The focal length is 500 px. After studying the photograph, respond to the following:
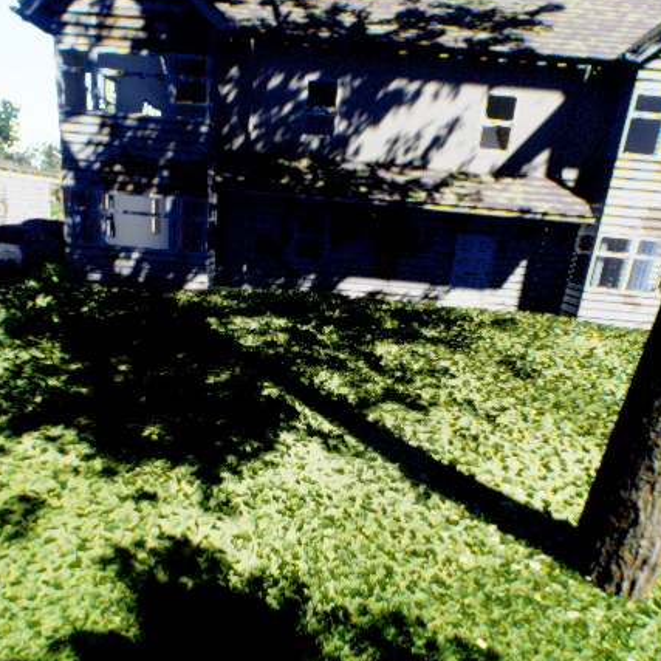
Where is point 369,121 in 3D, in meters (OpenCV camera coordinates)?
(1.06, -5.89, 14.88)

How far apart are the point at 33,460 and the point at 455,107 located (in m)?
13.9

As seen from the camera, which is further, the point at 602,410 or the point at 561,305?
the point at 561,305

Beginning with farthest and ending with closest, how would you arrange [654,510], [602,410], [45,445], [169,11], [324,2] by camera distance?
[324,2], [169,11], [602,410], [45,445], [654,510]

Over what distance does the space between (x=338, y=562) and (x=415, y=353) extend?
6374mm

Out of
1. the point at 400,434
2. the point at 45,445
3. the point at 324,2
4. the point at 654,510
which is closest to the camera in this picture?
the point at 654,510

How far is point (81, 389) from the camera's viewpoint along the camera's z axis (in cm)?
773

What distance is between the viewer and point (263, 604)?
433 cm

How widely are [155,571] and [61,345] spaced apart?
6.16m

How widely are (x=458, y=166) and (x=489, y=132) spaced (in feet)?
35.8

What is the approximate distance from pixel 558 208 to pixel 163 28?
37.6 ft

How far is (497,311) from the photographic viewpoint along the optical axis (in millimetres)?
15124

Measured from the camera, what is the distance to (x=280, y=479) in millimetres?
6156

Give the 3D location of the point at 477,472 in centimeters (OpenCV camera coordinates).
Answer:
(201, 198, 677)

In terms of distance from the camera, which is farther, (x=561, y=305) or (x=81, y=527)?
(x=561, y=305)

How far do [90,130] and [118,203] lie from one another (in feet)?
16.7

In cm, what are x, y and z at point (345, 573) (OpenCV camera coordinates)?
(15, 246, 478)

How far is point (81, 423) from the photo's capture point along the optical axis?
681 centimetres

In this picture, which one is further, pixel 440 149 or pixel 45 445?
pixel 440 149

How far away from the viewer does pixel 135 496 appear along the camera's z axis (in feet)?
18.3

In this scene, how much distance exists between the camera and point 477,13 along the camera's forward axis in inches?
618

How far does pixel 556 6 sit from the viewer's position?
53.4 feet

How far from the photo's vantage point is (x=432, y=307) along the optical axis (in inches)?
578
